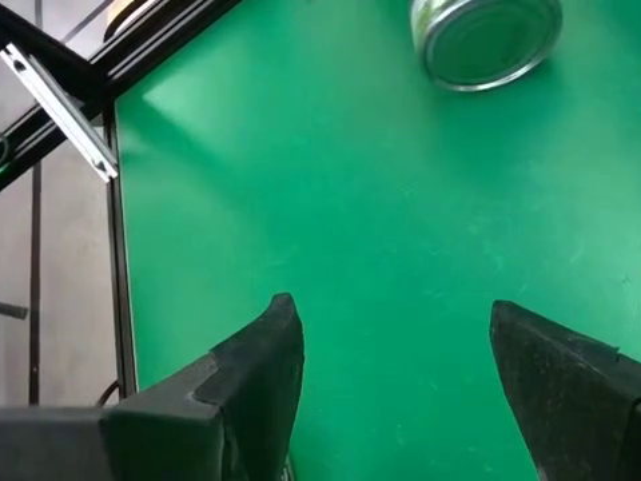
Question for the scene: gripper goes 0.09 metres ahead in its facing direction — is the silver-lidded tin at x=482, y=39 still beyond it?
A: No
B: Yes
B
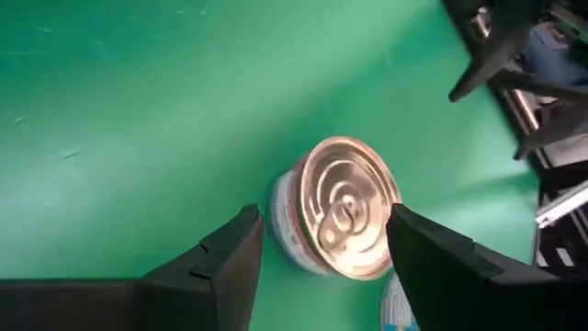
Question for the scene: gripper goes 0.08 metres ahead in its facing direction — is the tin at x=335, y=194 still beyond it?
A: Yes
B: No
B
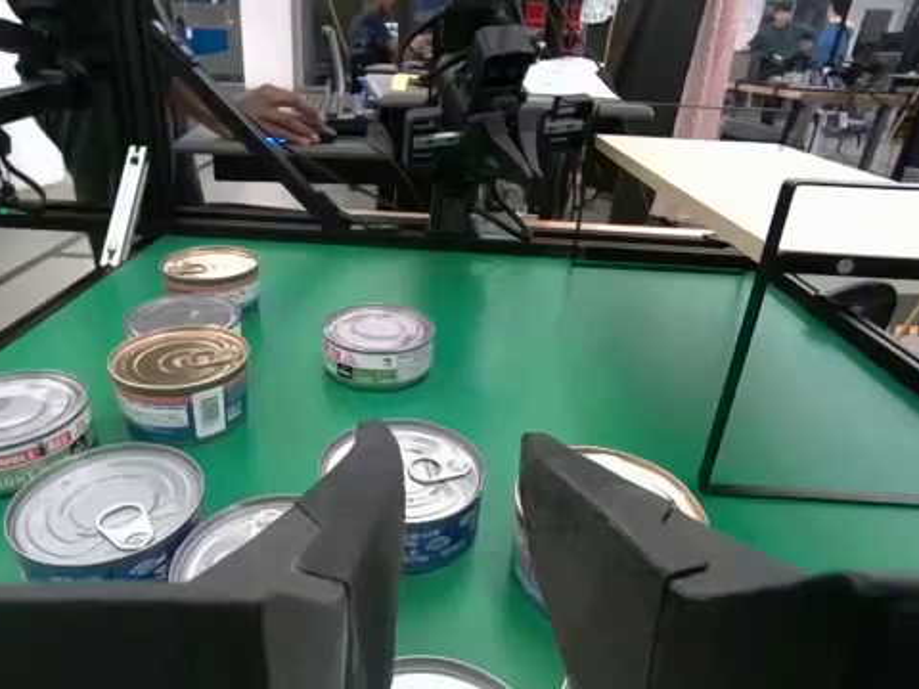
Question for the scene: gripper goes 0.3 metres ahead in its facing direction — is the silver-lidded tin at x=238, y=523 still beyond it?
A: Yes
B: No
B
